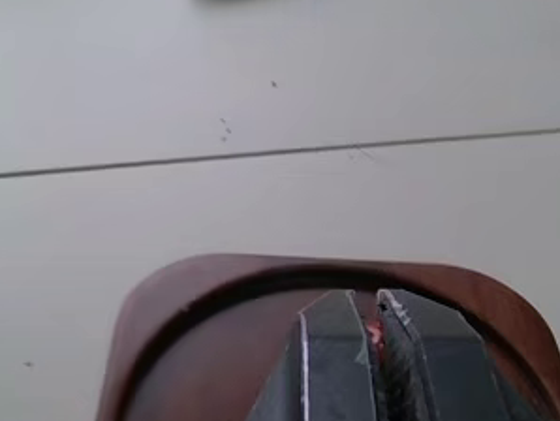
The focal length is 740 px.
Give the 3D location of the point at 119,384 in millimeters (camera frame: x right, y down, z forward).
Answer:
(-33, 35, 146)

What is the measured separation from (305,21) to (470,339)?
229 millimetres

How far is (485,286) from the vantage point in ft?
0.568

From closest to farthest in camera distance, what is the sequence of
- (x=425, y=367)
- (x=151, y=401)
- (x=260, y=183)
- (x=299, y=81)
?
(x=425, y=367)
(x=151, y=401)
(x=260, y=183)
(x=299, y=81)

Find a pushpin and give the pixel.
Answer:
(371, 331)

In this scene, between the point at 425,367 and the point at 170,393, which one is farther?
the point at 170,393

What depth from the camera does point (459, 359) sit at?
0.240 feet

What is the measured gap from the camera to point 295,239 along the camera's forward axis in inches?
7.85

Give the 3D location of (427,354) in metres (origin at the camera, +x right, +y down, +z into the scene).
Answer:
(0.015, 0.014, 0.074)

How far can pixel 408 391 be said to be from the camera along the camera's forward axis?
0.233ft

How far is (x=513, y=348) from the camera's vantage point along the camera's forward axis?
0.524 ft

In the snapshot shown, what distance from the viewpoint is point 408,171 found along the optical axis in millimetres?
225

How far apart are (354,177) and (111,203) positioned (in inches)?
2.79

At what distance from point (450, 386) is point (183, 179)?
0.500ft

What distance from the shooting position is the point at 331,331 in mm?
79

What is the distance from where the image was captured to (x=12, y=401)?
0.506 ft

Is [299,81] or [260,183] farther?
[299,81]

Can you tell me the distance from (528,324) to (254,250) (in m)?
0.070
